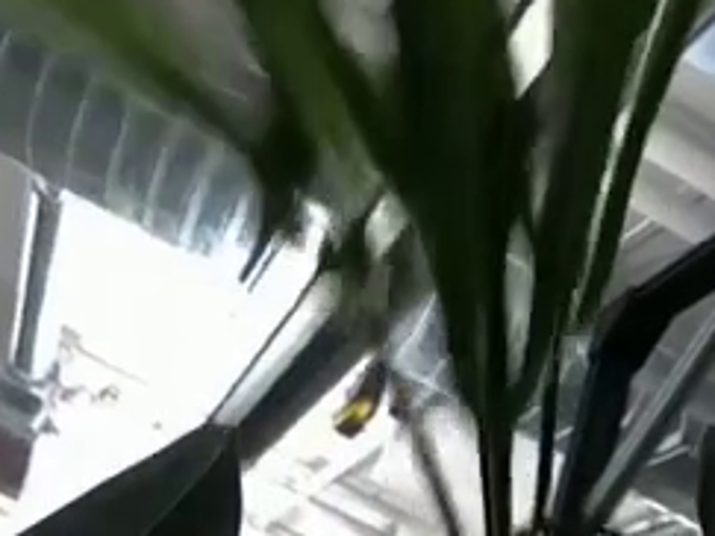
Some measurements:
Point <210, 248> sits 8.5 ft from the camera.
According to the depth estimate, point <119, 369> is 13.4 ft from the camera.
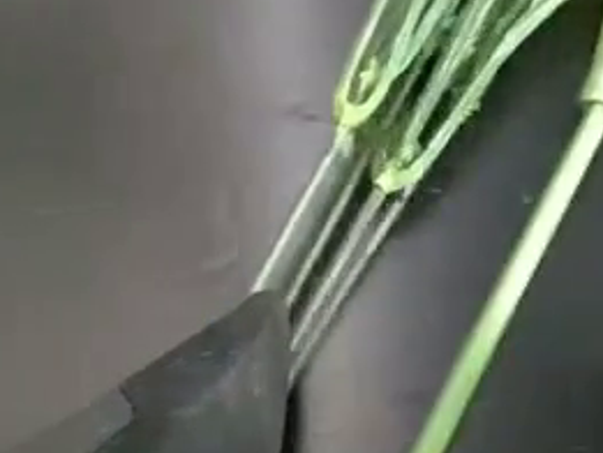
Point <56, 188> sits 0.4 ft from the camera.
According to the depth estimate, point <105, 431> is 0.2 ft from the camera.
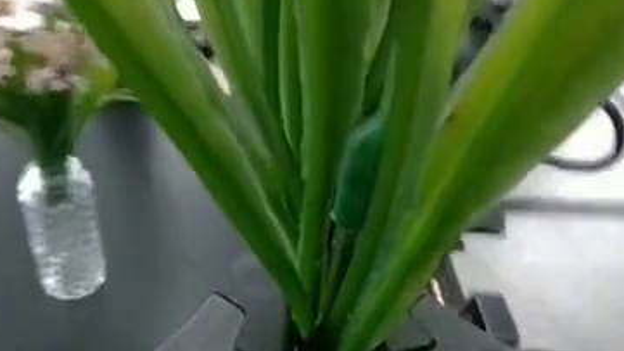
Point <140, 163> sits 2.0 ft from the camera.
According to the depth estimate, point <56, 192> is 1.3 ft from the camera.
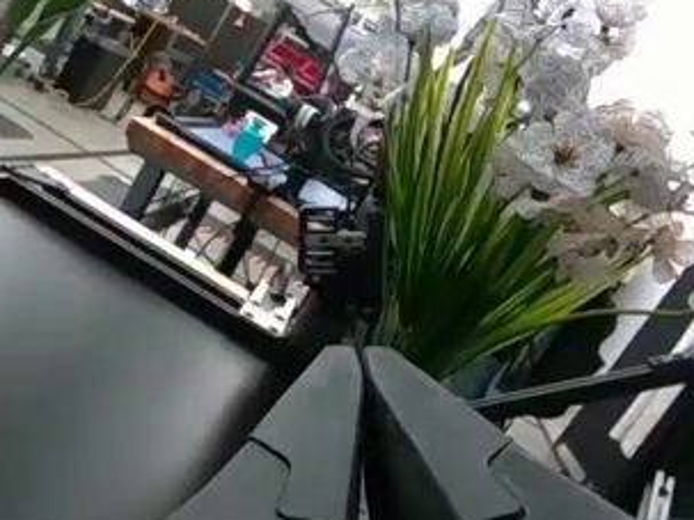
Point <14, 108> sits 15.0 ft from the camera.
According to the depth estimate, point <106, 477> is 1.4 ft from the camera.
